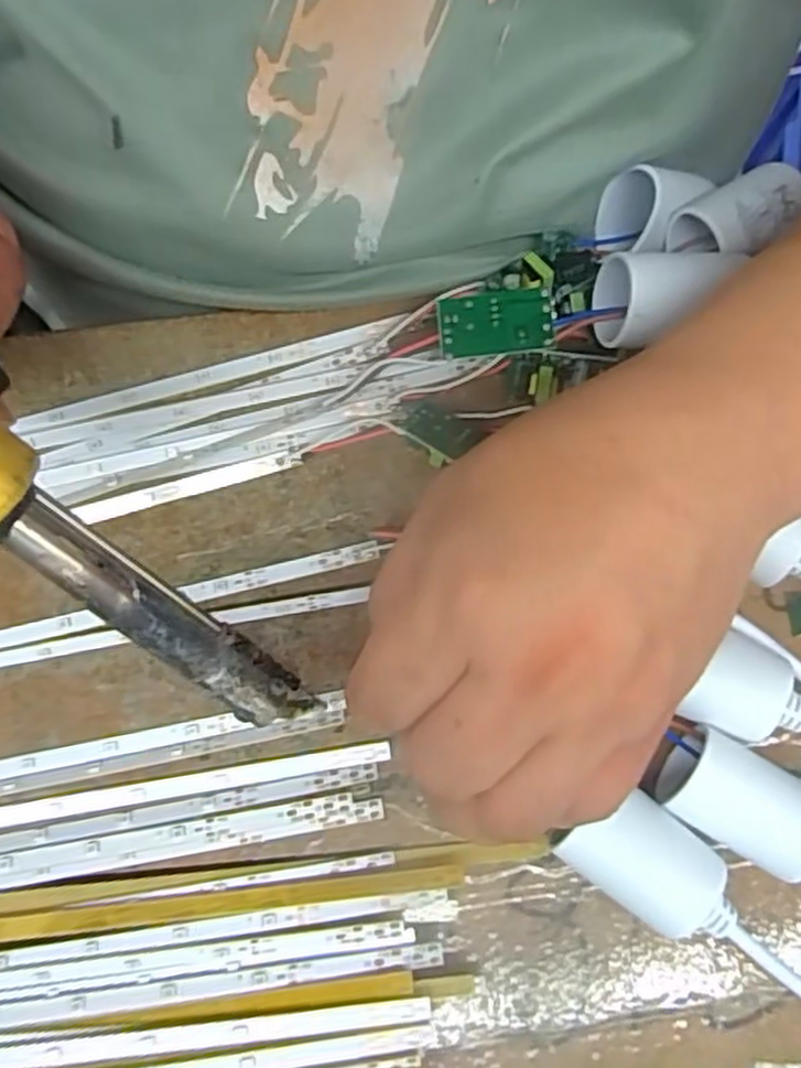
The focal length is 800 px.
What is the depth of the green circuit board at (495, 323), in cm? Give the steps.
Endpoints: (436, 326), (553, 318)
Actual span ≈ 3.7 cm
Span in pixels = √((553 − 436)² + (326 − 318)²) = 117 px
Distance from the camera = focal length × actual span ÷ span in pixels = 800 × 3.7 ÷ 117 = 25.3 cm
